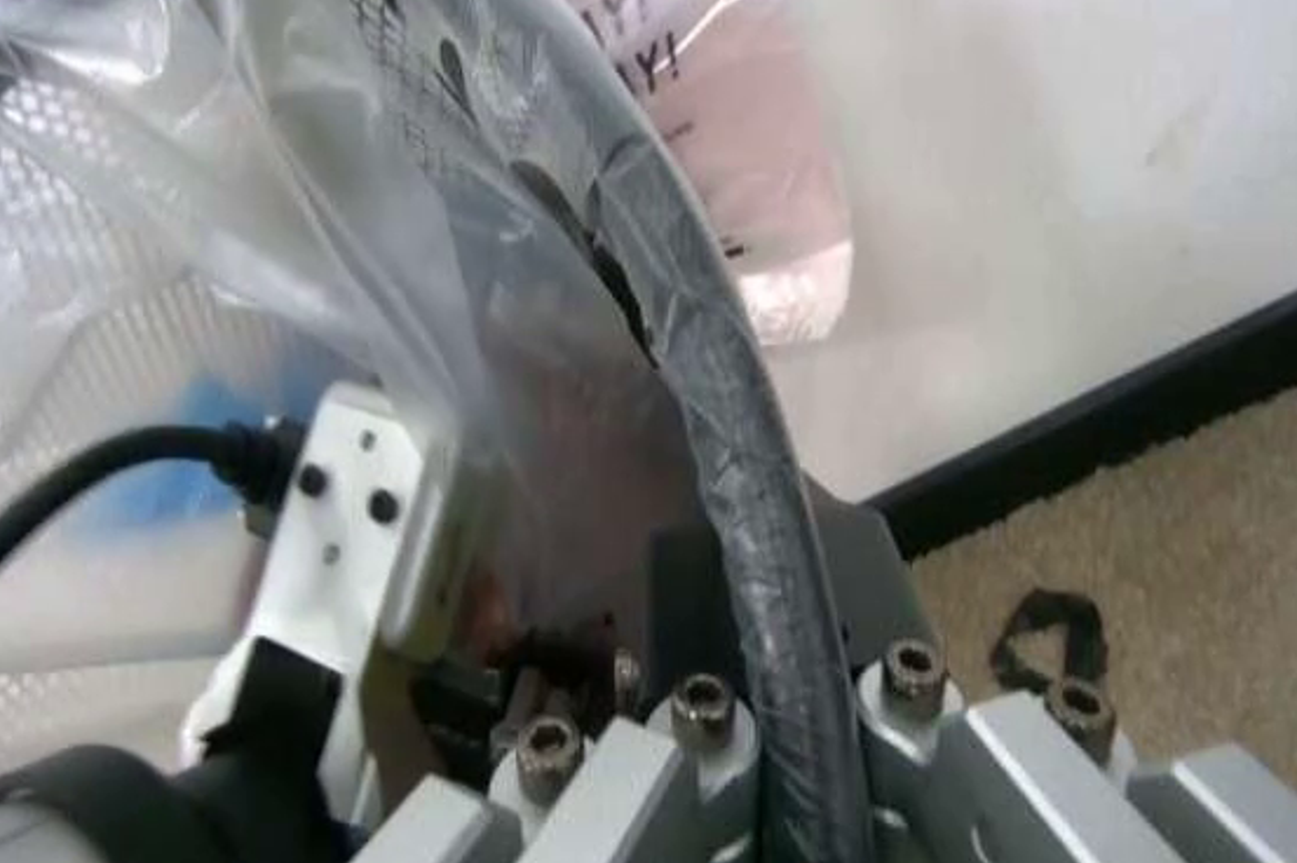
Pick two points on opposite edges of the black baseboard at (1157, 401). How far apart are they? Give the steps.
Physical size ≈ 4.4 cm
Opposite edges: (1142, 369), (1174, 437)
Apparent size = √((1174 - 1142)² + (437 - 369)²) = 75 px
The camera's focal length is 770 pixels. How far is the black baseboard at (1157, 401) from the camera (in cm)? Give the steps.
Depth = focal length · physical size / apparent size = 770 · 4.4 / 75 = 45.2 cm
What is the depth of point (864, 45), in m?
0.373
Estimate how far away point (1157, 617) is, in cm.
42.9
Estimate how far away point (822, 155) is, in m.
0.330
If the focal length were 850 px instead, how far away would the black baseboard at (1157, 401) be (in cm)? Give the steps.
Depth = focal length · physical size / apparent size = 850 · 4.4 / 75 = 49.9 cm
